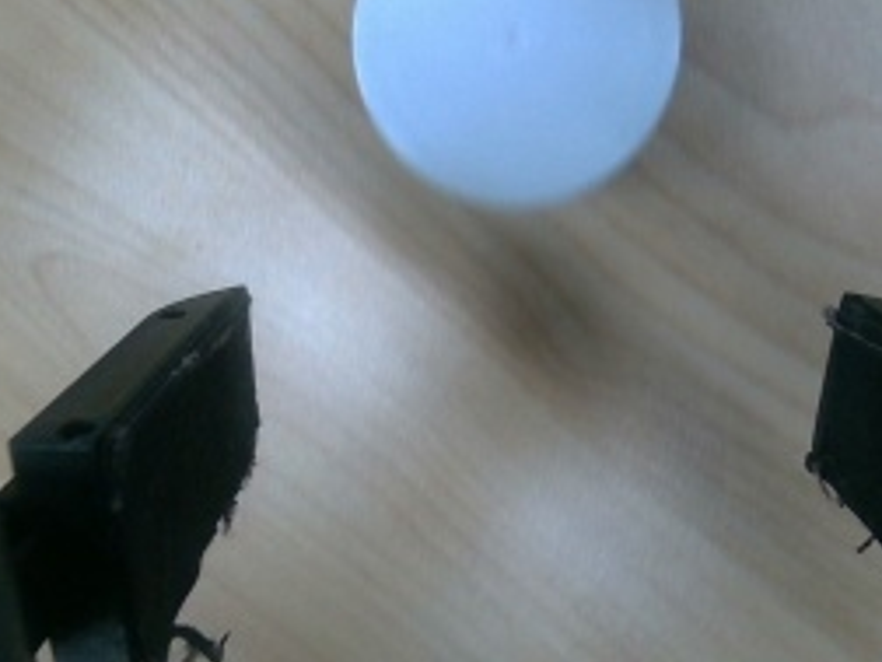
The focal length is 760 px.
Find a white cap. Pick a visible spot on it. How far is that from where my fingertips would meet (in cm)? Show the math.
Where the fingertips would meet: at (521, 345), depth ≈ 11.2 cm
White cap: at (516, 12), depth ≈ 9.2 cm
Ahead = object depth − fingertip depth = 9.2 − 11.2 = -2.0 cm
Right of the fingertips ≈ -0.2 cm
Down from the fingertips ≈ -4.1 cm
Straight-line distance = √(ahead² + right² + down²) = √((-2.0)² + (-0.2)² + (-4.1)²) = 4.6 cm
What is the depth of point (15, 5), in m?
0.146
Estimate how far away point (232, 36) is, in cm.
14.6
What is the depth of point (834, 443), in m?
0.098
